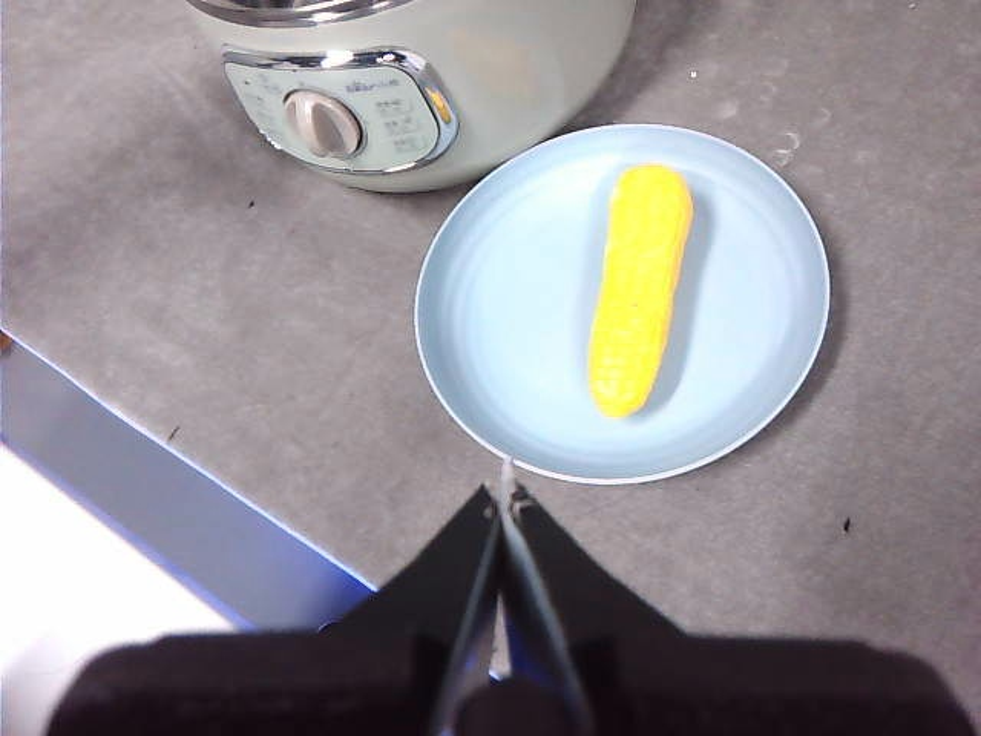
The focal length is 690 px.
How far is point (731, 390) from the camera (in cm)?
32.1
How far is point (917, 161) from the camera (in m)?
0.35
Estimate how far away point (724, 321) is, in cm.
33.7
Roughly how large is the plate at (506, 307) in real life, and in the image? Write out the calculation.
Actual size ≈ 19.8 cm
Opposite edges: (416, 304), (830, 304)
Size in pixels = 830 - 416 = 414 px
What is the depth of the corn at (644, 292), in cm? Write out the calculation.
Actual size ≈ 3.5 cm
Opposite edges: (602, 284), (674, 298)
Size in pixels = sqrt((674 - 602)^2 + (298 - 284)^2) = 73 px
Distance = focal length * actual size / size in pixels = 690 * 3.5 / 73 = 33.1 cm
